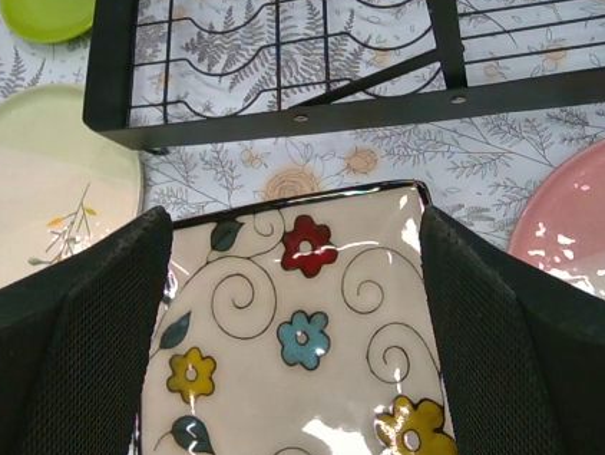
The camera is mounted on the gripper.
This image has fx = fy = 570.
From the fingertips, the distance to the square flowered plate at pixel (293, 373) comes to 23.6 centimetres.
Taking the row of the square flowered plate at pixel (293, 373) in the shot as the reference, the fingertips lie above it.
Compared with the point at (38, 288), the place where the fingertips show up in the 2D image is higher.
